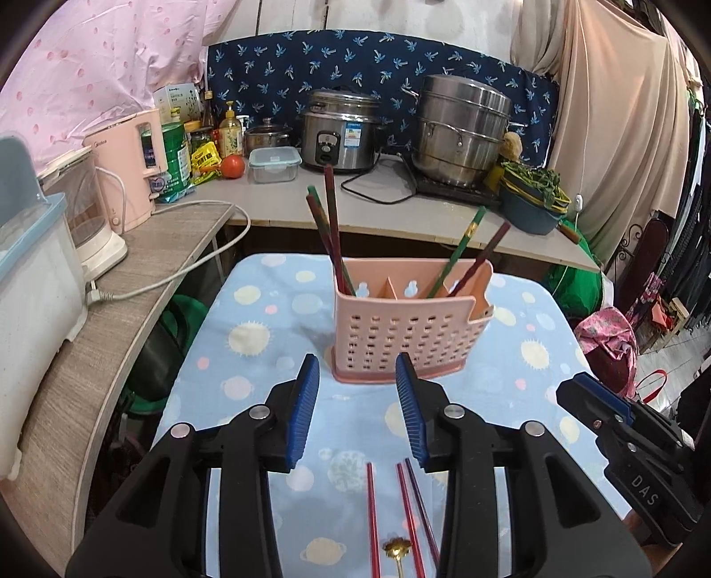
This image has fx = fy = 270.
- Which is the closer of the two, point [548, 139] or the dotted blue tablecloth at [266, 337]?
- the dotted blue tablecloth at [266, 337]
- So how far away from us is point [283, 138] in this picture in cm?
- about 85.5 centimeters
- What distance is point [507, 330] from the camera at in cm?
- about 42.2 centimeters
- i need the depth for point [332, 188]
Use cm.
- about 21.6 centimeters
- Checking: how far is point [332, 188] from the dotted blue tablecloth at [266, 337] in cm?
- about 24.7 centimeters
